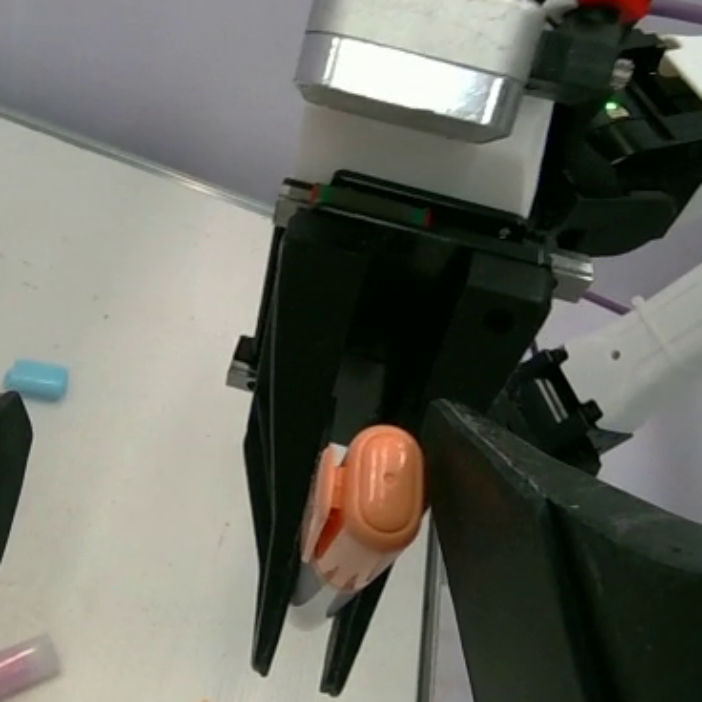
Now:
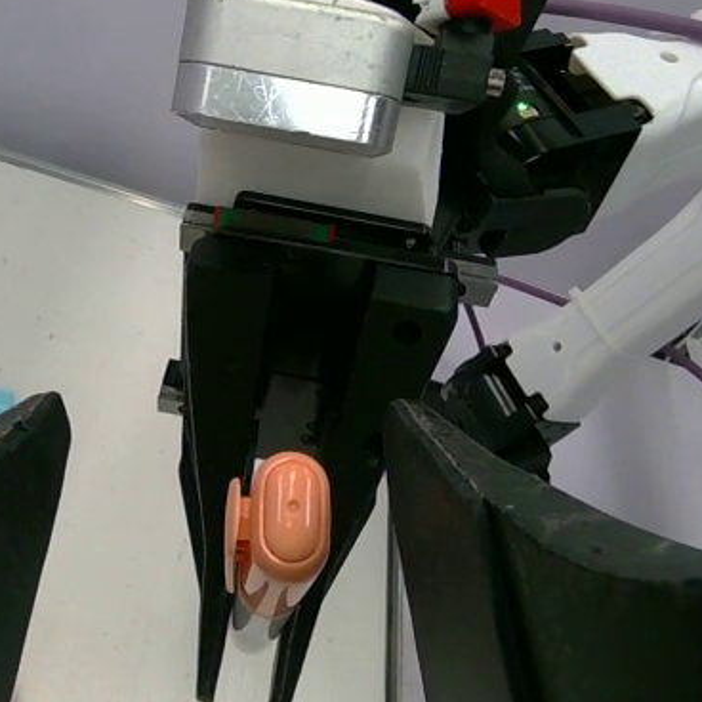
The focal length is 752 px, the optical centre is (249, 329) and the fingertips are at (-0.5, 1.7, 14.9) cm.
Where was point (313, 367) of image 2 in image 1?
[380, 353]
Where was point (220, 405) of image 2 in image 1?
[301, 380]
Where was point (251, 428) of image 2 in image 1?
[329, 405]
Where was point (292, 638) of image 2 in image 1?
[354, 616]
